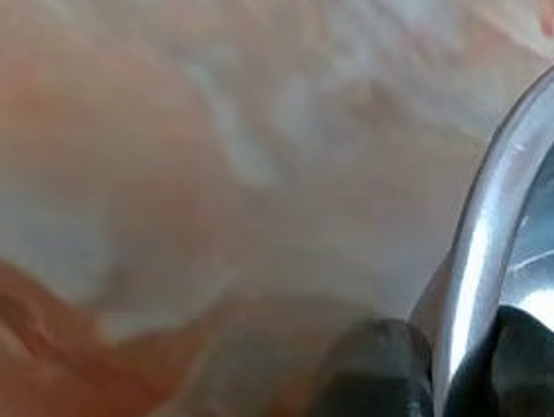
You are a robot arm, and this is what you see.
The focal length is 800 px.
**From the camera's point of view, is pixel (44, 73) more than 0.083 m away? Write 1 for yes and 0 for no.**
1

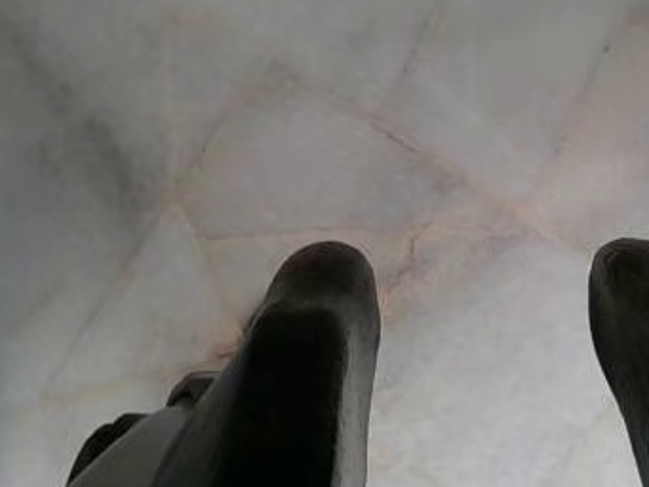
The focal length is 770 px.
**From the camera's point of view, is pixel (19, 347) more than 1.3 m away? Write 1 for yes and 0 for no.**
0

